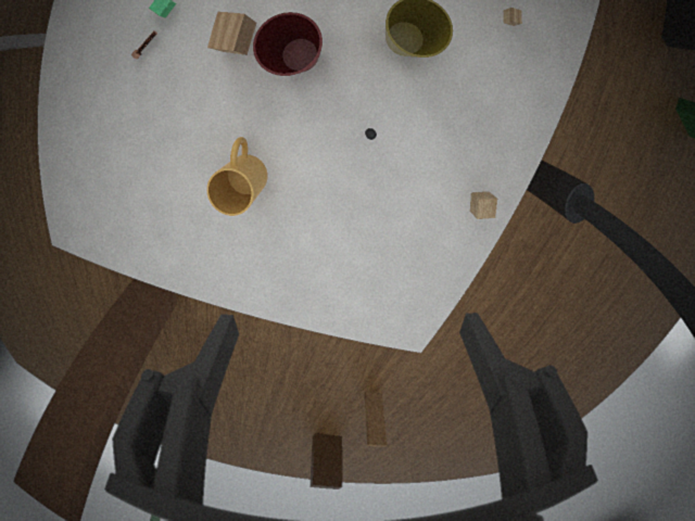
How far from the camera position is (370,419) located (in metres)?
1.683

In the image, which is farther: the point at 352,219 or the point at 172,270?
the point at 172,270

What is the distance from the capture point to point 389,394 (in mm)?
1904

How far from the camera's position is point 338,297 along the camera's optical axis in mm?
581

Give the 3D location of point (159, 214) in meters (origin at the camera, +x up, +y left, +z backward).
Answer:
(0.089, 0.362, -0.469)

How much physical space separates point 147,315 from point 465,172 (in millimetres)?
1429

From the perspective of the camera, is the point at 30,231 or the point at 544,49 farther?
the point at 30,231

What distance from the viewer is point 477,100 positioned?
37.4 centimetres

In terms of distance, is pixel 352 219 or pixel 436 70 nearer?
pixel 436 70

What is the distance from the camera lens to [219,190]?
1.325ft

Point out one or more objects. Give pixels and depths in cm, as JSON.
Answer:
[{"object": "mug", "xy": [234, 186], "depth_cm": 44.5}, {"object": "bolt", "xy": [143, 46], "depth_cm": 29.1}, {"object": "block", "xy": [231, 33], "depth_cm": 27.1}, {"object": "cap", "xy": [370, 134], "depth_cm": 39.3}, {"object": "cup", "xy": [418, 28], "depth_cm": 31.4}]

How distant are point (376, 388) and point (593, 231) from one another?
1697 mm

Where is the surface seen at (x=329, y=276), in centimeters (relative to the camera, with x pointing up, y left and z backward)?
(-3.0, 3.4, -55.2)

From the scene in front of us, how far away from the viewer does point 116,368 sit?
2.864 feet

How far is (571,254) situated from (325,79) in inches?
62.89

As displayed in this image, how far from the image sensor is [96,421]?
65.9cm

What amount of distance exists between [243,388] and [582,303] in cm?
245.9

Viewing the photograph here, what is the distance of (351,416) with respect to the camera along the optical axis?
2085 mm
